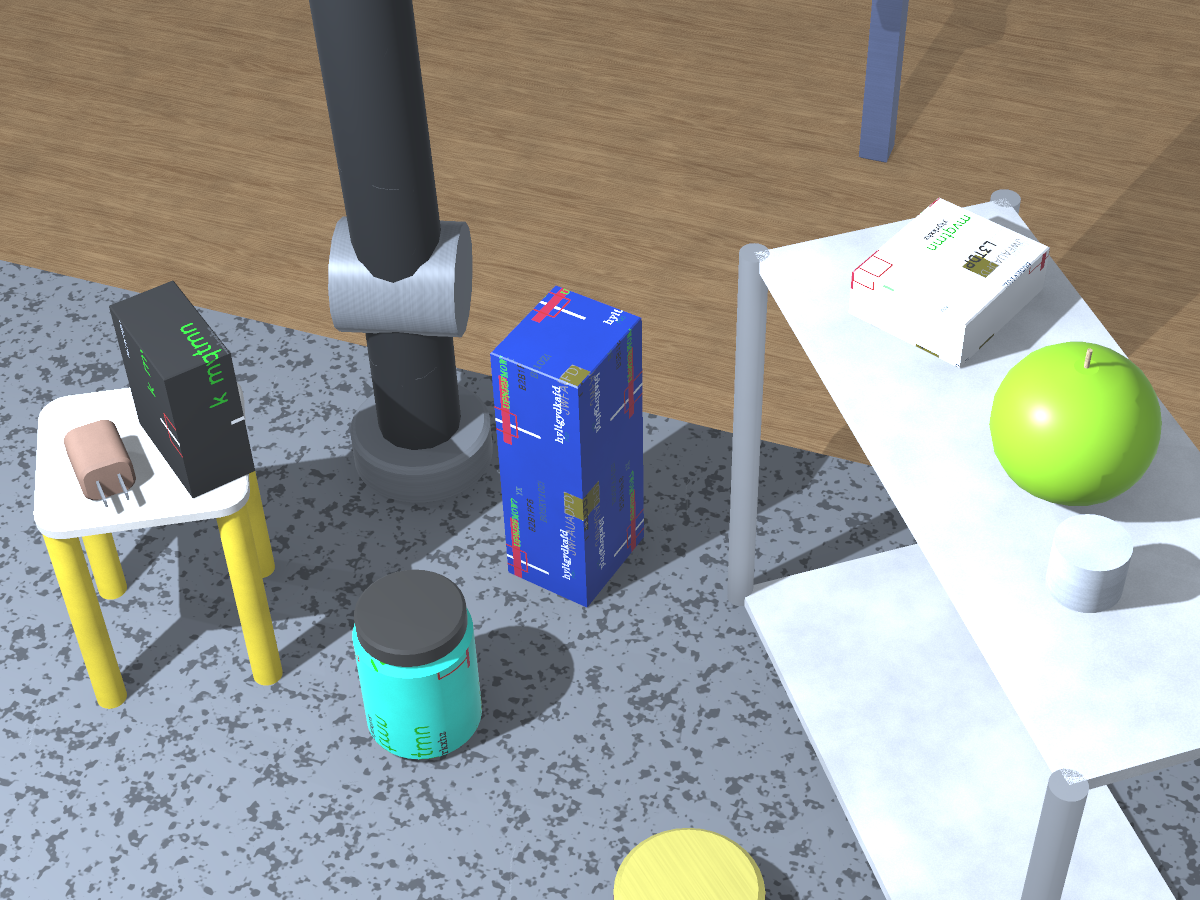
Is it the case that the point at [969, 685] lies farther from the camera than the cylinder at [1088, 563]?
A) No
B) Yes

B

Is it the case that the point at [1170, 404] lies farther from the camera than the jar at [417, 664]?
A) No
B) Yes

B

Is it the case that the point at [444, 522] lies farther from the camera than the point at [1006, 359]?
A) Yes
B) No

A

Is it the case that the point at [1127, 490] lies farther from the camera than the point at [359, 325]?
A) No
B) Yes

A

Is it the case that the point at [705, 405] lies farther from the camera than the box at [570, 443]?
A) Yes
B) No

A

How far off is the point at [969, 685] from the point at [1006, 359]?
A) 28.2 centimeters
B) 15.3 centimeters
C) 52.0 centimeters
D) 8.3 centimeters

A

